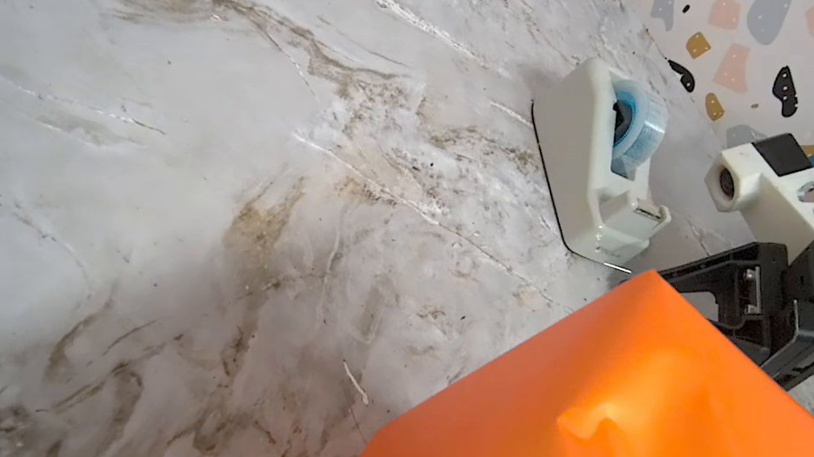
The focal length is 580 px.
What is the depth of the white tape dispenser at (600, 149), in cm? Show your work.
Real size ≈ 12.1 cm
Edge pixels: (597, 60), (605, 266)
Size in the image = √((605 - 597)² + (266 - 60)²) = 206 px
Depth = focal length × real size / size in the image = 580 × 12.1 / 206 = 34.1 cm
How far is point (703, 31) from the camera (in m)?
0.601
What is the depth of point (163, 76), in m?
0.257
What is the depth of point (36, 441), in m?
0.177
